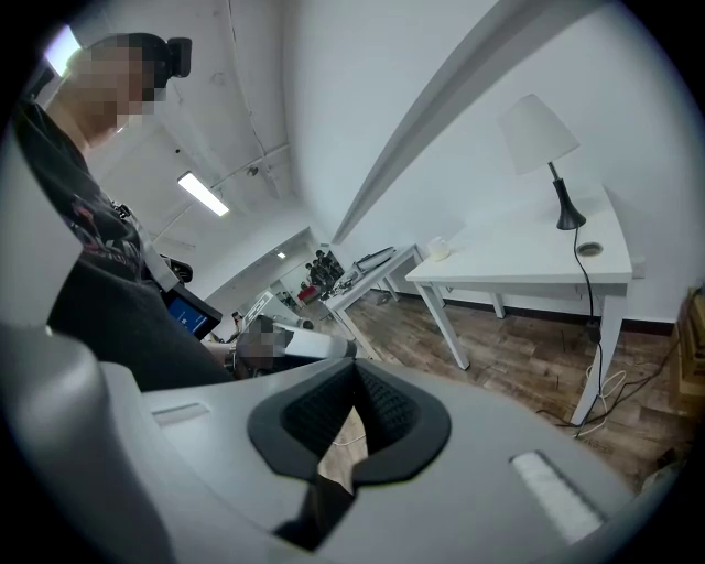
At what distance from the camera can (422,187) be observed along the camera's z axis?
104.8 cm

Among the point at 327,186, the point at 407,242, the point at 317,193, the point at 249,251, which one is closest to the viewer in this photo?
the point at 407,242

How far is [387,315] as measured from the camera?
2.225m

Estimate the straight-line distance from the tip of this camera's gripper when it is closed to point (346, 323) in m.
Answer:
1.214

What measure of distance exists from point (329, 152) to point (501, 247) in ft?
5.553

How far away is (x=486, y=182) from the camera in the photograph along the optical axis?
2.146 ft

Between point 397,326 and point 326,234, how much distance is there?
2.414m

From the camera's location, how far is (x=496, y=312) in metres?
0.984

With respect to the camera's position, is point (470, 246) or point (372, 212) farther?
point (372, 212)

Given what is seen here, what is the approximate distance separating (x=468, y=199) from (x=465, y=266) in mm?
585

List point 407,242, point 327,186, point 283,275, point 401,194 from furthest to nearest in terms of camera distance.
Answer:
point 283,275 > point 327,186 > point 407,242 > point 401,194

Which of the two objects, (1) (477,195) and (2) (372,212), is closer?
(1) (477,195)

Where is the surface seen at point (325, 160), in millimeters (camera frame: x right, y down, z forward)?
(-336, -1296, 1595)

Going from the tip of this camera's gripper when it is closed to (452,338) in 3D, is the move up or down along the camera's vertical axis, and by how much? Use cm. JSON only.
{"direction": "down", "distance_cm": 29.0}

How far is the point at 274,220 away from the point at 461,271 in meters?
3.853

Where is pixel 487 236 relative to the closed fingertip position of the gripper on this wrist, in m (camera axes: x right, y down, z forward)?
(0.571, -0.229, 0.485)

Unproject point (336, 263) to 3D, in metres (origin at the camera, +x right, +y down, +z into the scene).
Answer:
(-0.473, -0.333, 4.021)

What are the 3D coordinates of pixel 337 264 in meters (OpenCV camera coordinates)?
(-0.446, -0.306, 4.021)

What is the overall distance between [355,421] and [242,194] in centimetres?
382.6

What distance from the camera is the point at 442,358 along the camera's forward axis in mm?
1062

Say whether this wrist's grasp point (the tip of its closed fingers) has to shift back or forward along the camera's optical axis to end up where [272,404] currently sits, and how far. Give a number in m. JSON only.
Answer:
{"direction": "back", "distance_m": 0.052}

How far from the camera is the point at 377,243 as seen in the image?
7.046 feet

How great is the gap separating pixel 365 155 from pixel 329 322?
9.780 feet

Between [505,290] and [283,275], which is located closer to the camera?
[505,290]

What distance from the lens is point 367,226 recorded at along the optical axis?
6.862 feet

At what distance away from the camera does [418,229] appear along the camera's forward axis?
1.349m

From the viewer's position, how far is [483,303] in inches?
44.60
